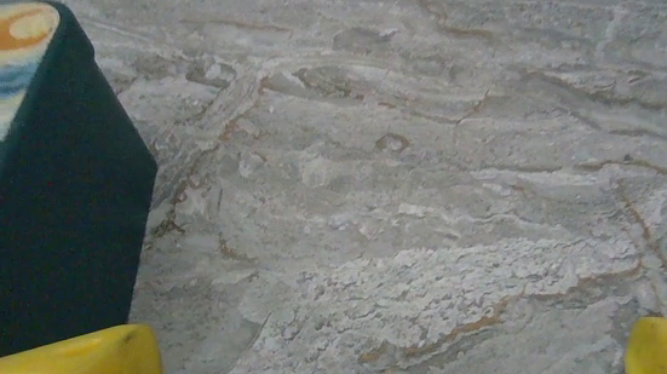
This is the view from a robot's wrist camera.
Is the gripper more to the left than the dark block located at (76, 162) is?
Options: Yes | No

No

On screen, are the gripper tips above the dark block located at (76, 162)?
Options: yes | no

no

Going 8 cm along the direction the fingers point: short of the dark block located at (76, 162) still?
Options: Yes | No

No

